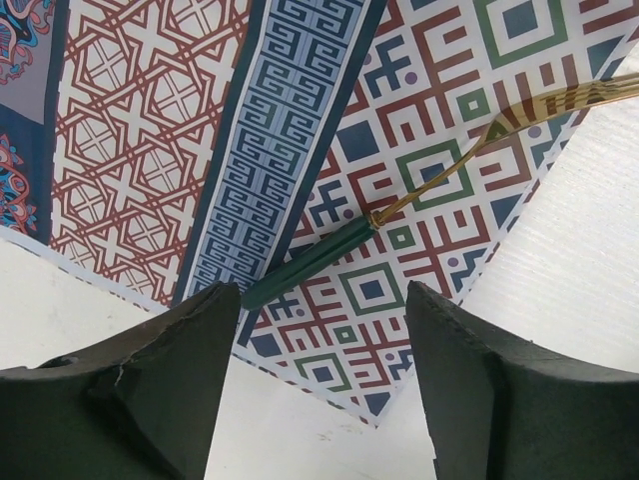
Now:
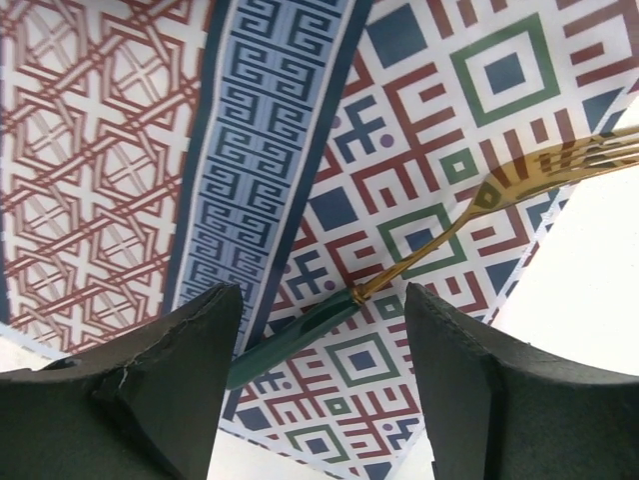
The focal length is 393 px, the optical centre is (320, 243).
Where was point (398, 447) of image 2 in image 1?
[398, 377]
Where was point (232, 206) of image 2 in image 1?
[266, 135]
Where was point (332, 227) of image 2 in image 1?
[356, 158]
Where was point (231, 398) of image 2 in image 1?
[247, 321]
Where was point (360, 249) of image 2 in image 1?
[379, 180]
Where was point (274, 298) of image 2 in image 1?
[296, 225]
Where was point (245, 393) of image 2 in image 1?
[260, 319]
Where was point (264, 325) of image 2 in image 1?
[284, 251]
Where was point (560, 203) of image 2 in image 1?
[561, 143]
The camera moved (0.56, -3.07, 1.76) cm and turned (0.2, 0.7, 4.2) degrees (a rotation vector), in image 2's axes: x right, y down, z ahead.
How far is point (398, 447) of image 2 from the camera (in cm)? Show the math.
Same point in image 1: (398, 377)
Lens distortion: small
Without the rotation = (398, 377) rotated by (-0.2, -0.7, -4.2) degrees = (403, 372)
Disparity in y = 372 - 447 = -75 px
Pixels from centre = 372 - 243 = 129 px
Depth = (focal length × move down - pixels from centre × move ahead) / disparity = (393 × (-3.07) - 129 × 1.76) / (-75) = (-1206.51 - 227.04) / (-75) = -1433.55 / (-75) = 19.1 cm
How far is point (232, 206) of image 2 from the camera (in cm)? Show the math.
Same point in image 1: (266, 135)
Lens distortion: small
Without the rotation = (266, 135) rotated by (-0.2, -0.7, -4.2) degrees = (253, 141)
Disparity in y = 141 - 206 = -65 px
Pixels from centre = 141 - 243 = -102 px
Depth = (focal length × move down - pixels from centre × move ahead) / disparity = (393 × (-3.07) - (-102) × 1.76) / (-65) = (-1206.51 - (-179.52)) / (-65) = -1026.99 / (-65) = 15.8 cm
